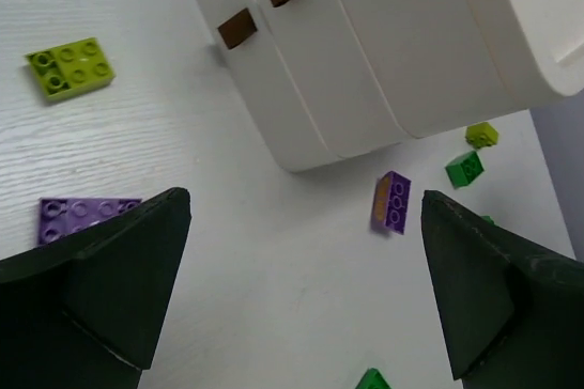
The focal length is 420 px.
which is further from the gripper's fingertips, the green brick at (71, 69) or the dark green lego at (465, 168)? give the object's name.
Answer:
The dark green lego
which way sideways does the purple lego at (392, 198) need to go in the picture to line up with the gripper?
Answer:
Left
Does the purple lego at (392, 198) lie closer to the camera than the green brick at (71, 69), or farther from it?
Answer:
Farther
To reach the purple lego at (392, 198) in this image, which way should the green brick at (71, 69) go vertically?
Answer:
Down
